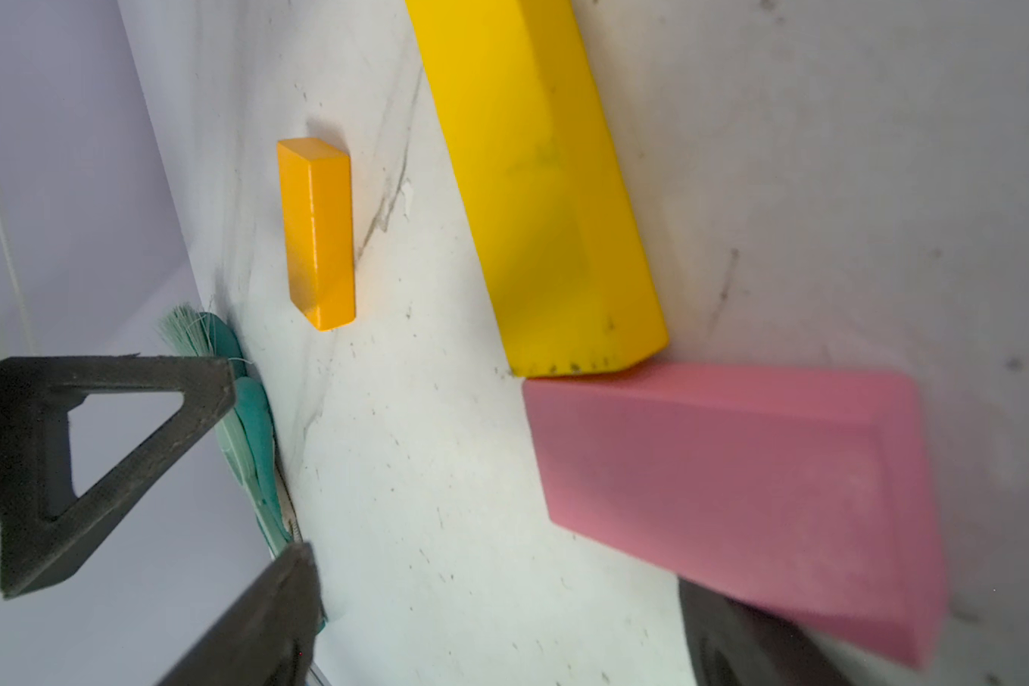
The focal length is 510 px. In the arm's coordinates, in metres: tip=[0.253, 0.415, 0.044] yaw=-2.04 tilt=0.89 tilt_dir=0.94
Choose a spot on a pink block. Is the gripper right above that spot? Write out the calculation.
Pink block: pixel (738, 484)
Where the gripper would land: (559, 523)
Error right in the picture ≈ 0.032 m
Error up in the picture ≈ 0.030 m
Picture right, in the arm's axes = (cos(yaw), sin(yaw)) = (cos(-2.04), sin(-2.04)) = (-0.452, -0.892)
Picture up, in the arm's axes = (-sin(yaw), cos(yaw)) = (0.892, -0.452)
Move = error right × picture right + error up × picture up = 0.032 × (-0.452, -0.892) + 0.030 × (0.892, -0.452) = (0.012, -0.042) m
Goal = tip + move = (0.253, 0.415) + (0.012, -0.042) = (0.265, 0.373) m
Distance to move = √(0.012² + (-0.042)²) = 0.044 m
Lined up (within 0.02 m)? 0.044 ≥ 0.02, so no
